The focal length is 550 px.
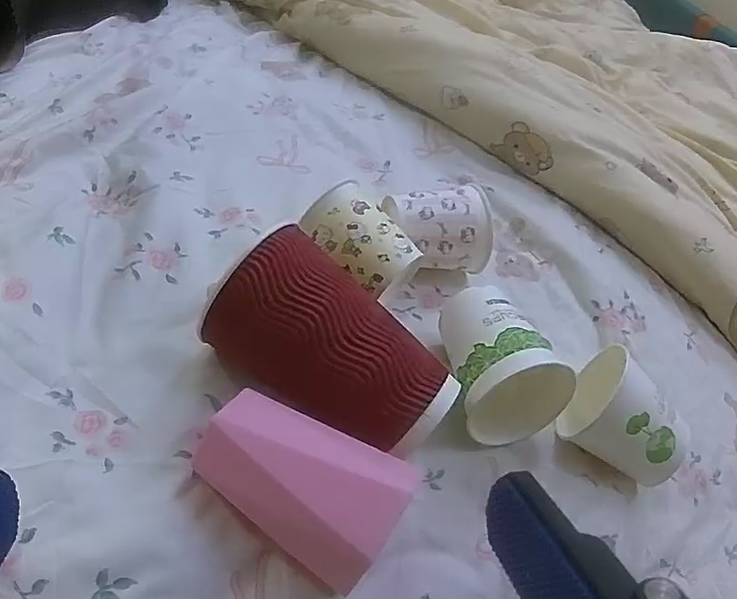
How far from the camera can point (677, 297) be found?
0.493 m

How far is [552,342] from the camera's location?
424mm

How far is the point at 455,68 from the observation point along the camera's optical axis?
1.888 feet

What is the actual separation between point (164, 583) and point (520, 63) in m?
0.613

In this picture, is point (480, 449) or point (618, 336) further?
point (618, 336)

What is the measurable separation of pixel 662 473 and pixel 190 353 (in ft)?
1.035

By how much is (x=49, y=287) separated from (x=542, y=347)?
29.9 centimetres

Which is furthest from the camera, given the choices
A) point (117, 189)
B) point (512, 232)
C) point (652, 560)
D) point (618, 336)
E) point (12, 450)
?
point (512, 232)

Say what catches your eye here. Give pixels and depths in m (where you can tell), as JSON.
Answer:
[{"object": "red ribbed cup", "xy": [328, 336], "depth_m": 0.276}, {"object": "cream bear-print duvet", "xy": [652, 98], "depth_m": 0.751}, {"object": "green band", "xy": [510, 349]}, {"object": "pink faceted cup", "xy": [306, 502], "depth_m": 0.223}, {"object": "floral bed sheet", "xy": [103, 170], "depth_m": 0.398}]

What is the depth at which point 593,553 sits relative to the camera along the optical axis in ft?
0.274

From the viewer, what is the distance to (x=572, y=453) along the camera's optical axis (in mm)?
341

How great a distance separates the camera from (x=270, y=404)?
0.838 feet

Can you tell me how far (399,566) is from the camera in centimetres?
26.4

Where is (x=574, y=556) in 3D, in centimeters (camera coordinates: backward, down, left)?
(-8.3, 4.3, -3.7)

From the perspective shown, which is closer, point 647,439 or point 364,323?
point 364,323

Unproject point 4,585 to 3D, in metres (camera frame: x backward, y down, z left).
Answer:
(-0.187, 0.133, 0.159)

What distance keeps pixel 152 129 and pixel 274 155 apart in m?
0.113

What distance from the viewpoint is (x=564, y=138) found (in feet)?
1.735
